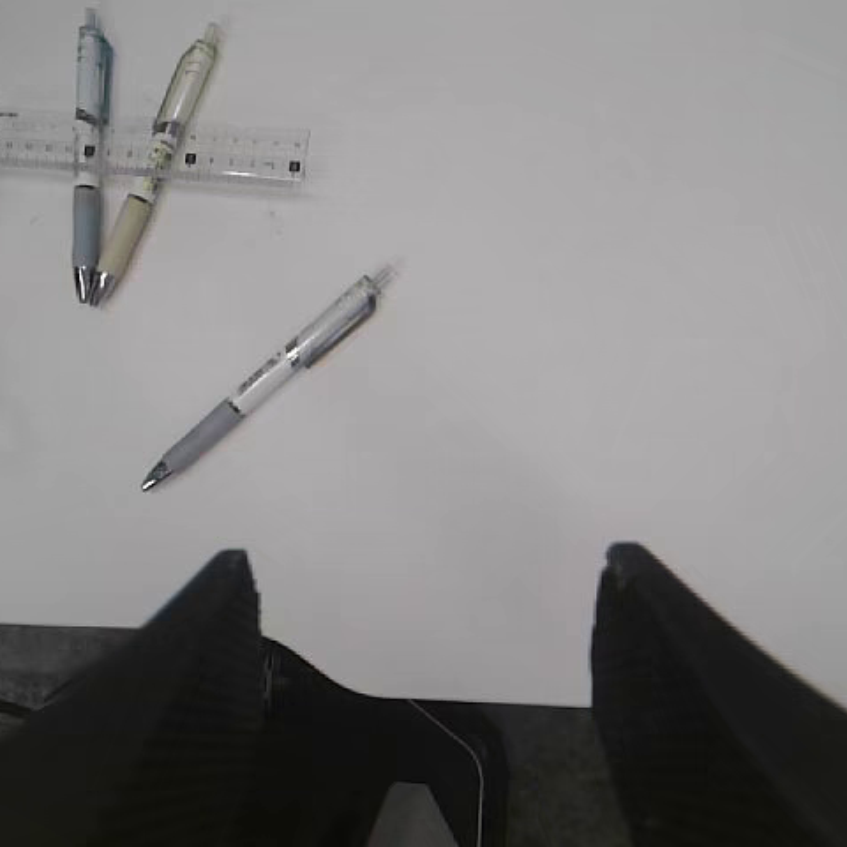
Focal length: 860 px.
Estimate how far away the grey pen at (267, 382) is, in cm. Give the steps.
Actual size ≈ 14.8 cm
Endpoints: (148, 489), (392, 272)
Size in the image = √((392 − 148)² + (489 − 272)²) = 327 px
Depth = focal length × actual size / size in the image = 860 × 14.8 / 327 = 38.9 cm
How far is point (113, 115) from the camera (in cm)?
42.7
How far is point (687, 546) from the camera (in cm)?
37.0
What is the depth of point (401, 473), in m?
0.386
